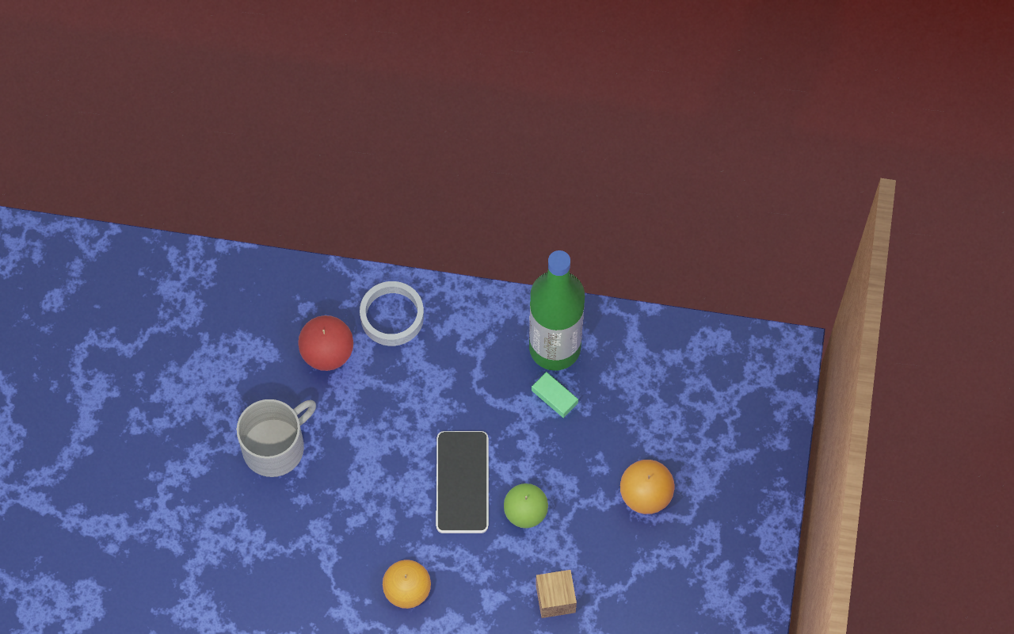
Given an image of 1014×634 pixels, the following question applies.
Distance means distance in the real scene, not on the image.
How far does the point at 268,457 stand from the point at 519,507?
1.172 feet

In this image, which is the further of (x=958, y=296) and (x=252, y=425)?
(x=958, y=296)

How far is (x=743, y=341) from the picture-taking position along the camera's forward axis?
3.543 metres

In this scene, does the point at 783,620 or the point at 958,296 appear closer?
the point at 783,620

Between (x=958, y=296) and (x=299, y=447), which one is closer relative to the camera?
(x=299, y=447)

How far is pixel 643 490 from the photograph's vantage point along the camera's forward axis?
3380 mm

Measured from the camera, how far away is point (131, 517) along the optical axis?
11.270ft

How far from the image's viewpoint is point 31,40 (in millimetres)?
4622

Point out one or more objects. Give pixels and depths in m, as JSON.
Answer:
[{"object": "mug", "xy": [272, 436], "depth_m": 3.480}, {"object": "block", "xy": [555, 593], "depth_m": 3.341}]

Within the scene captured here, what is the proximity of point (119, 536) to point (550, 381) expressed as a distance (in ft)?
2.145

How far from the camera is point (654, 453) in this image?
11.397ft

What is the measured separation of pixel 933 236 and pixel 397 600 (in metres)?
1.557

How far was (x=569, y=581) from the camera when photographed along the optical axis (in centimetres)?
334.8

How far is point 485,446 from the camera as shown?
11.382 ft

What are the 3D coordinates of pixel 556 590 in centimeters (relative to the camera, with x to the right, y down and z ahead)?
(6.8, 37.8, 334.3)

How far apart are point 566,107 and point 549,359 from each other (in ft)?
3.846

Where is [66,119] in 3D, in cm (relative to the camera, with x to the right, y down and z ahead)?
(-83.0, -37.2, 455.5)

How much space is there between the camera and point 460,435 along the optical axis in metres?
3.476
